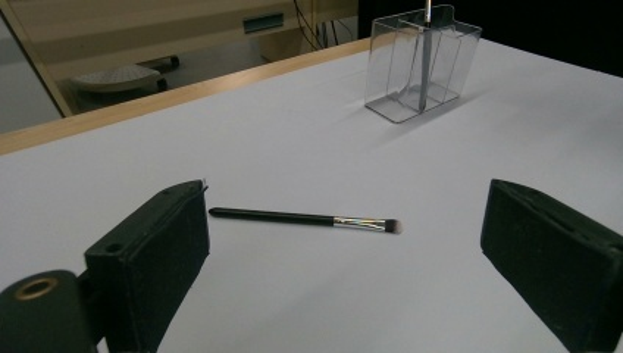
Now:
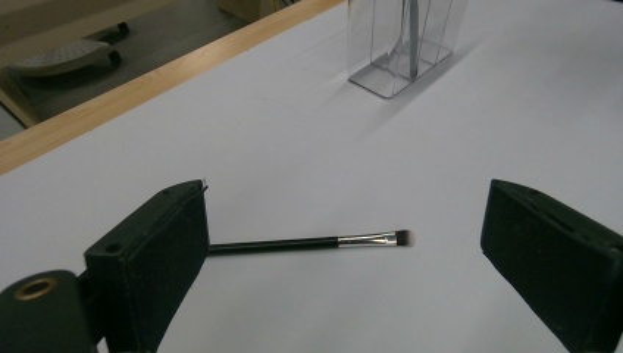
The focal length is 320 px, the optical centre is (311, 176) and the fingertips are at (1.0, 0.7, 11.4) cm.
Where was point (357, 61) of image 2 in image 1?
[374, 93]
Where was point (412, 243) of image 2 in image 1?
[399, 231]
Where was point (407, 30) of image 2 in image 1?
[419, 75]
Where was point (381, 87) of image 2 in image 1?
[392, 114]
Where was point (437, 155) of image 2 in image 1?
[433, 169]
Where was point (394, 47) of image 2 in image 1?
[405, 87]
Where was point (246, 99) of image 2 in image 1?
[272, 110]
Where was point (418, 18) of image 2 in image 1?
[428, 68]
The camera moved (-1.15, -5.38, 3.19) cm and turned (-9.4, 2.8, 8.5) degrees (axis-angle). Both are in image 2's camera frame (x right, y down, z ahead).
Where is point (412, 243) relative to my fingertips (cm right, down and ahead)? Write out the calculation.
Match in image 1: (399, 231)
Lens distortion: small
Without the rotation = (399, 231) rotated by (9.4, -2.8, -8.5) degrees = (385, 166)
Parallax in y = 166 - 243 = -77 px
Pixels from centre = 166 - 176 = -10 px
Depth = (focal length * move down - pixels from centre * move ahead) / parallax = (320 * (-5.38) - (-10) * 3.19) / (-77) = (-1721.6 - (-31.9)) / (-77) = -1689.7 / (-77) = 21.9 cm
Right of the camera = (x - centre x) * depth / focal length = (412 - 311) * 21.9 / 320 = 6.9 cm
Down from the camera = (y - centre y) * depth / focal length = (243 - 176) * 21.9 / 320 = 4.6 cm
From the fingertips = (right, down, depth) - fingertips = (6.9, 4.6, 21.9) - (1.0, 0.7, 11.4) = (5.9, 3.9, 10.5) cm
Between the fingers? no
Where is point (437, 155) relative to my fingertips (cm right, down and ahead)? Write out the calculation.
Match in image 1: (433, 169)
Lens distortion: small
Without the rotation = (433, 169) rotated by (9.4, -2.8, -8.5) degrees = (412, 100)
Parallax in y = 100 - 155 = -55 px
Pixels from centre = 100 - 176 = -76 px
Depth = (focal length * move down - pixels from centre * move ahead) / parallax = (320 * (-5.38) - (-76) * 3.19) / (-55) = (-1721.6 - (-242.44)) / (-55) = -1479.16 / (-55) = 26.9 cm
Right of the camera = (x - centre x) * depth / focal length = (437 - 311) * 26.9 / 320 = 10.6 cm
Down from the camera = (y - centre y) * depth / focal length = (155 - 176) * 26.9 / 320 = -1.8 cm
From the fingertips = (right, down, depth) - fingertips = (10.6, -1.8, 26.9) - (1.0, 0.7, 11.4) = (9.6, -2.5, 15.5) cm
Between the fingers? no
